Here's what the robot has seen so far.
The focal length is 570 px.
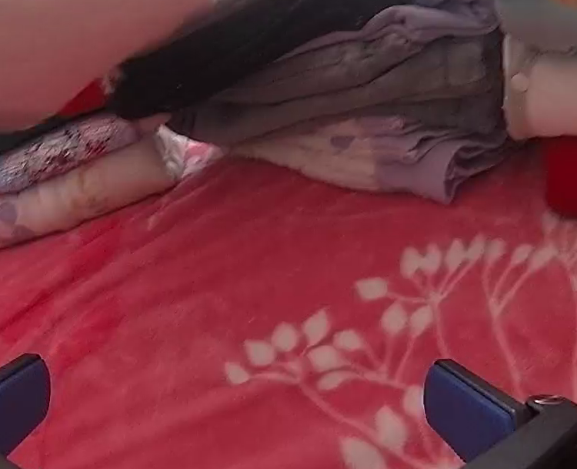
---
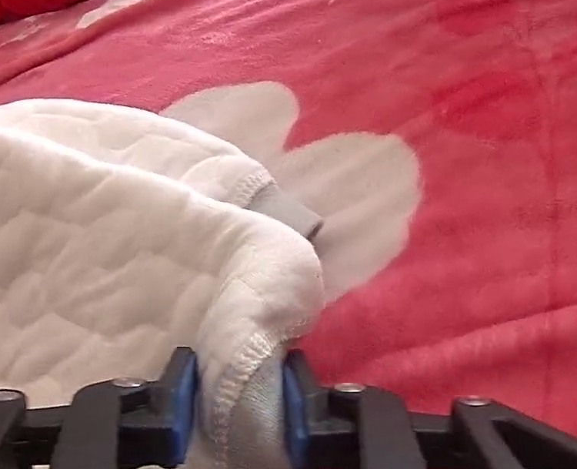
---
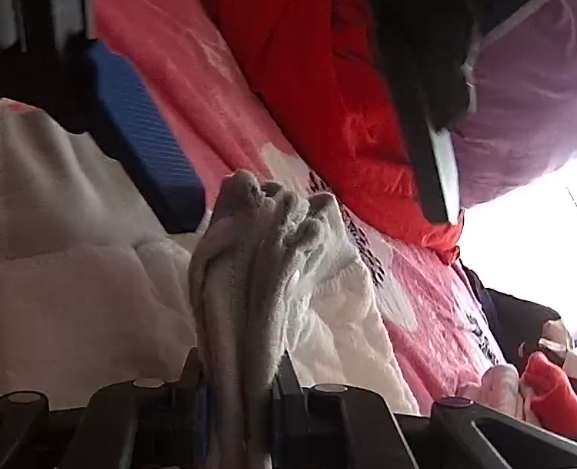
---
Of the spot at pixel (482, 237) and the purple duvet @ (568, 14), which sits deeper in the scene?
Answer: Of the spot at pixel (482, 237) and the purple duvet @ (568, 14), the camera is farther from the spot at pixel (482, 237).
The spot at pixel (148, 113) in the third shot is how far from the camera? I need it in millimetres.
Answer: The estimated depth of the spot at pixel (148, 113) in the third shot from the camera is 141 mm.
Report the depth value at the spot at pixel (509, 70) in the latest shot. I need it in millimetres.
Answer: The spot at pixel (509, 70) in the latest shot sits 499 mm from the camera.
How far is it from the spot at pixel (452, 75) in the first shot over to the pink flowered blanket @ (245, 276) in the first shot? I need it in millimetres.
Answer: The pink flowered blanket @ (245, 276) in the first shot lies at a distance from the spot at pixel (452, 75) in the first shot of about 161 mm.
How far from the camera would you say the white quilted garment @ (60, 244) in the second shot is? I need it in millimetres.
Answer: Measured from the camera, the white quilted garment @ (60, 244) in the second shot is 154 mm away.
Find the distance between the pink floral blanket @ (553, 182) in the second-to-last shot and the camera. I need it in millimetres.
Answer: Looking through the camera, the pink floral blanket @ (553, 182) in the second-to-last shot is about 190 mm away.
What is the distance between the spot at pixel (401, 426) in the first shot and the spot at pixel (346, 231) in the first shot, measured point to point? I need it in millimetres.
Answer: The segment joining the spot at pixel (401, 426) in the first shot and the spot at pixel (346, 231) in the first shot has a length of 136 mm.
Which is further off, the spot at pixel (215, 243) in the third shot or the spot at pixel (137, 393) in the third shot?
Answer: Checking the spot at pixel (215, 243) in the third shot against the spot at pixel (137, 393) in the third shot, the farther from the camera turns out to be the spot at pixel (215, 243) in the third shot.
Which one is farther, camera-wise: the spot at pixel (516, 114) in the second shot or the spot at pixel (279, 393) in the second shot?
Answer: Comparing how far the spot at pixel (516, 114) in the second shot and the spot at pixel (279, 393) in the second shot are from the camera, the farther is the spot at pixel (516, 114) in the second shot.
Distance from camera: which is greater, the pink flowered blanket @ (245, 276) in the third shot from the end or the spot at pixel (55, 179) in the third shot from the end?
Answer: Seen from the camera, of the pink flowered blanket @ (245, 276) in the third shot from the end and the spot at pixel (55, 179) in the third shot from the end the further one is the spot at pixel (55, 179) in the third shot from the end.
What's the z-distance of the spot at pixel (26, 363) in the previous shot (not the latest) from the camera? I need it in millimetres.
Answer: The depth of the spot at pixel (26, 363) in the previous shot (not the latest) is 150 mm.
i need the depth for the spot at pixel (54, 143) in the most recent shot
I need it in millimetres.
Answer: By my estimate, the spot at pixel (54, 143) in the most recent shot is 173 mm from the camera.
